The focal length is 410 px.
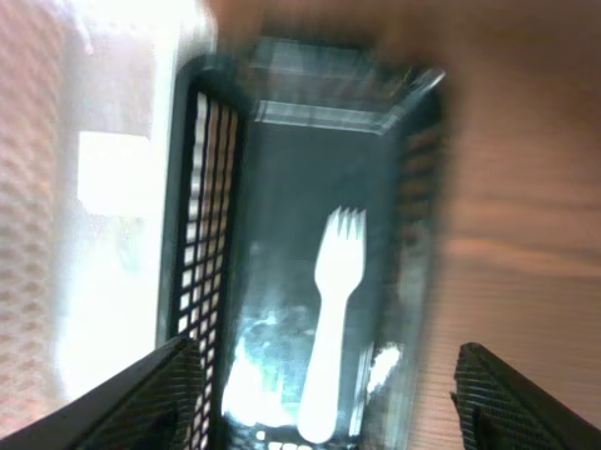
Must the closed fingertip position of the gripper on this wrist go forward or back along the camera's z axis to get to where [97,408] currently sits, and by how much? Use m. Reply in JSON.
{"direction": "back", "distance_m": 0.026}

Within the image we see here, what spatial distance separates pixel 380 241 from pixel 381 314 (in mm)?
49

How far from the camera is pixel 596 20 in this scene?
237mm

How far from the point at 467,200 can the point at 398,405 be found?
14.7 cm

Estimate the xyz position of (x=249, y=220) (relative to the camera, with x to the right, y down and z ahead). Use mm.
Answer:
(-33, -3, 267)

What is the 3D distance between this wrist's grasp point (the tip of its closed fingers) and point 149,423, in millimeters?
38

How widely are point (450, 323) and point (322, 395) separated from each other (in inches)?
3.94

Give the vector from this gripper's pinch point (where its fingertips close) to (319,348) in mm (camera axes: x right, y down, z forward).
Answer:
(8, 49, 180)

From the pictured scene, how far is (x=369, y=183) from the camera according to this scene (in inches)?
10.24

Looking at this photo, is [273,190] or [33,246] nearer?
[273,190]

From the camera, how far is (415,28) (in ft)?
0.815

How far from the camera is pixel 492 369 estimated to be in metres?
0.076

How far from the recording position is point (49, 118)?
27.7 centimetres

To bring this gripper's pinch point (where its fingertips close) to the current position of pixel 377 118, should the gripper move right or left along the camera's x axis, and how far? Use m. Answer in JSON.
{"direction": "right", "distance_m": 0.043}

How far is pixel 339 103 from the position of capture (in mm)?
256

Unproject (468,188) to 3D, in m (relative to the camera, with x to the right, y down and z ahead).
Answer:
(0.109, -0.024, 0.256)

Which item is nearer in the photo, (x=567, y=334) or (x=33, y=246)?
(x=567, y=334)

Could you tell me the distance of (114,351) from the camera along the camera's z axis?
11.46 inches

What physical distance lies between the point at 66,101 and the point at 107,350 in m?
0.171

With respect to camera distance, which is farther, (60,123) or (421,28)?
(60,123)

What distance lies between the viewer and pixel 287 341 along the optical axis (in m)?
0.276

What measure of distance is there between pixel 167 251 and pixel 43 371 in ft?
0.629

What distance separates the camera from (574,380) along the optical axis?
10.31 inches

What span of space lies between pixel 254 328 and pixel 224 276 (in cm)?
4.3

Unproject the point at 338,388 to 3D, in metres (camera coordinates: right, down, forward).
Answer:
(0.026, 0.112, 0.277)
